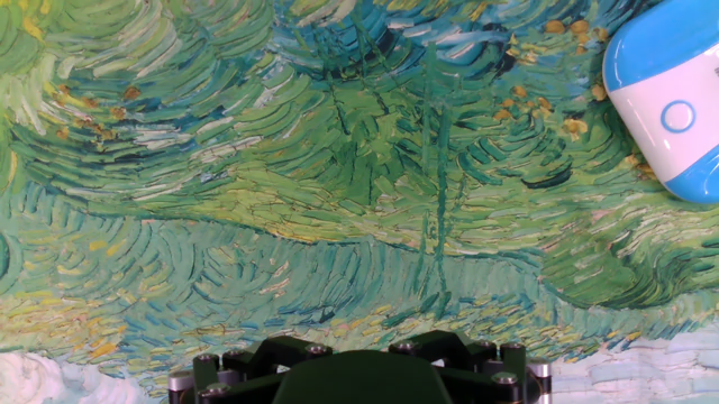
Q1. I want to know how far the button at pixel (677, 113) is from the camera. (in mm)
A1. 421mm.

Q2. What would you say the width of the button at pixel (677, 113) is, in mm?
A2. 27mm.

